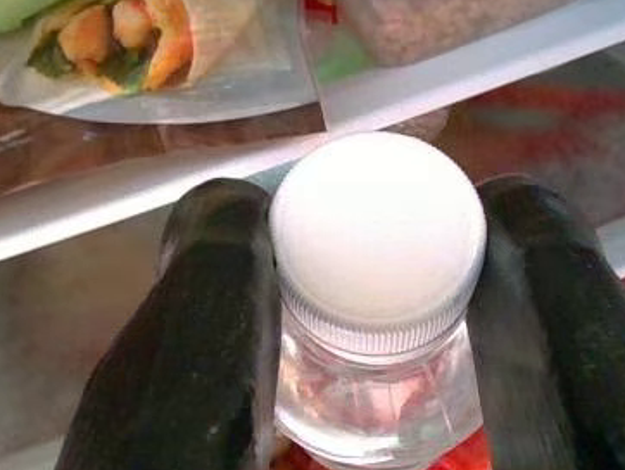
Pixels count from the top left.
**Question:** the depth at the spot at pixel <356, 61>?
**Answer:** 0.280 metres

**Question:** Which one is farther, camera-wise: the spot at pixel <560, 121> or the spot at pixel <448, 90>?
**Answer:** The spot at pixel <560, 121>

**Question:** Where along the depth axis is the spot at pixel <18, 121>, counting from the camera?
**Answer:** 0.232 metres

